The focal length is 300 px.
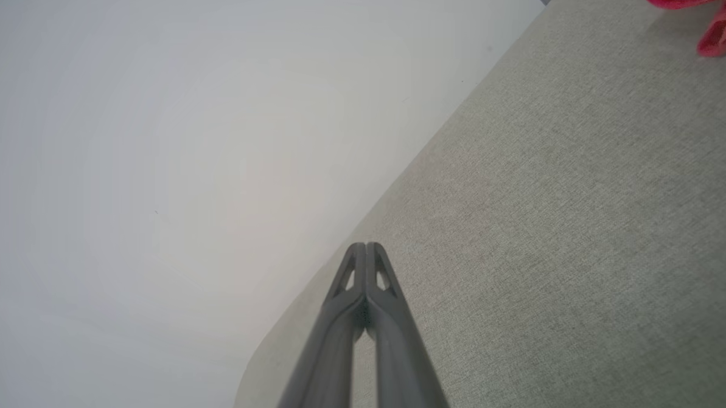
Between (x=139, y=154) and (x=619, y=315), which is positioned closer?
(x=619, y=315)

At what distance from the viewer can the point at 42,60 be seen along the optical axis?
391mm

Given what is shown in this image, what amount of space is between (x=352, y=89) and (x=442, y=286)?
0.360 metres

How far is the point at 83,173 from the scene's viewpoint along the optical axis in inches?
18.79

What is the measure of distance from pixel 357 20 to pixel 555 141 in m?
0.356

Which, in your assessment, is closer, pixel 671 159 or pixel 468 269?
pixel 671 159

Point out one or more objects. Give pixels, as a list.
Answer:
- garment [698,2]

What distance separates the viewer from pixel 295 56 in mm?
453

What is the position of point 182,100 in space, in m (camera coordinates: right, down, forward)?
(-0.277, -0.160, 0.451)

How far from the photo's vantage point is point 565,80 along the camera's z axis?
0.235m

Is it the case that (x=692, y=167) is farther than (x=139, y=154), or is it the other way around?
(x=139, y=154)

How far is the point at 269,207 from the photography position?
560mm

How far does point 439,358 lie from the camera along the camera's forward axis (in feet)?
0.707

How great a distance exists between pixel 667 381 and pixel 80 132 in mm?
676

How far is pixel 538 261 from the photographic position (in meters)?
0.185

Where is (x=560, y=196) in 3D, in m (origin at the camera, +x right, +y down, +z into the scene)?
(0.127, -0.005, 0.191)

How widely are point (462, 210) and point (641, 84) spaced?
0.482 ft

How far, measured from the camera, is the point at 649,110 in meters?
0.166
